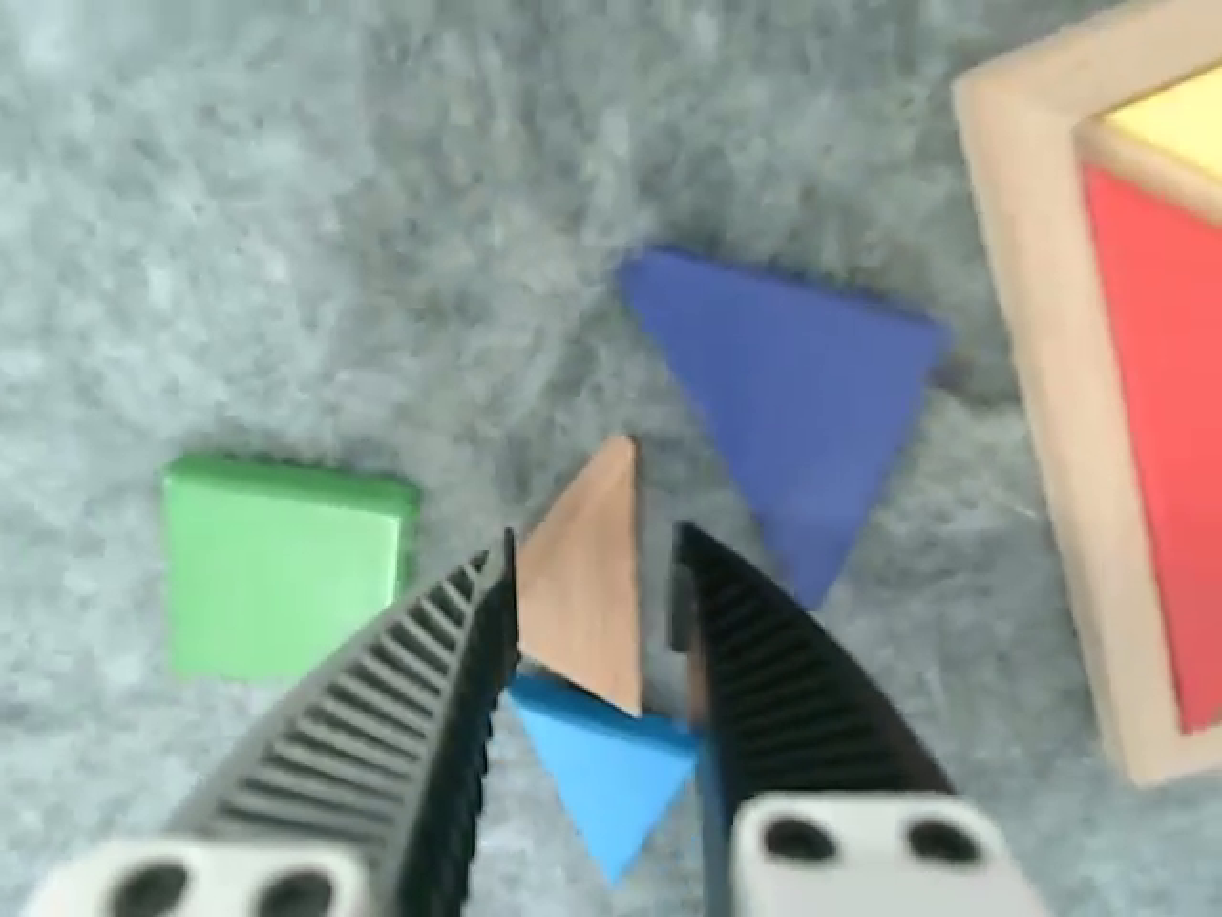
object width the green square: 3.2 centimeters
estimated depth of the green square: 11.9 centimeters
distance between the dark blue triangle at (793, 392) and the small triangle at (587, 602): 4.3 centimeters
